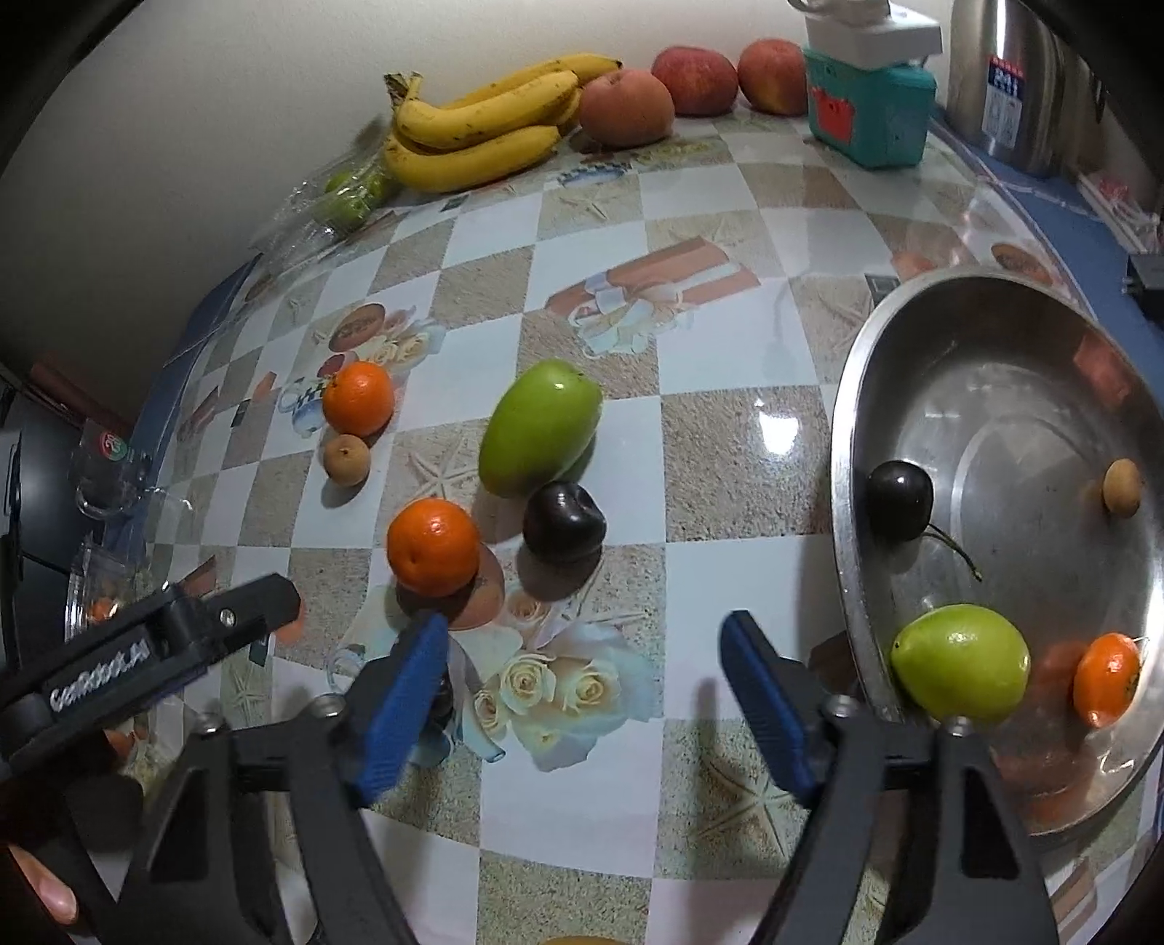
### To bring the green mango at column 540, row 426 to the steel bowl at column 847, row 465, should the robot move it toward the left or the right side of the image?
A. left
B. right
B. right

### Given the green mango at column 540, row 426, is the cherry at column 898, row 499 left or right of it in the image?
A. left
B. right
B. right

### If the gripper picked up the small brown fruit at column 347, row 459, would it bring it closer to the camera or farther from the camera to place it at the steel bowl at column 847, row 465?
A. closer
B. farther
A. closer

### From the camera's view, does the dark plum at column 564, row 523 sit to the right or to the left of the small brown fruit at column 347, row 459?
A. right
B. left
A. right

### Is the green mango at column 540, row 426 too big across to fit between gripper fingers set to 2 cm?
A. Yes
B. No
A. Yes

